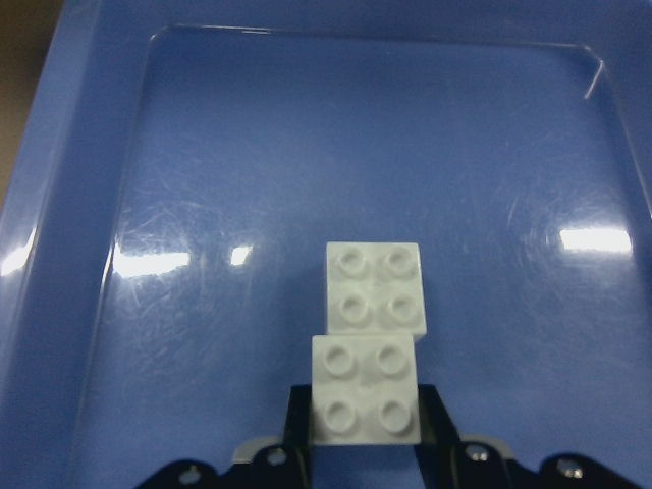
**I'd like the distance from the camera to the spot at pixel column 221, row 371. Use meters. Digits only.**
0.162

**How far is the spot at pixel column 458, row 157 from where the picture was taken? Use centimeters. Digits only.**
20.4

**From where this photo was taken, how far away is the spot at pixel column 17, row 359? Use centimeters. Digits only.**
13.6

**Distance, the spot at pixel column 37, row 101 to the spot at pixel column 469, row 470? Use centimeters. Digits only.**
17.8

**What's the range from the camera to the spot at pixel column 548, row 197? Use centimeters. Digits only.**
19.8

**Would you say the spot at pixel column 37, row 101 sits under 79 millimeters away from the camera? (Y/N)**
N.

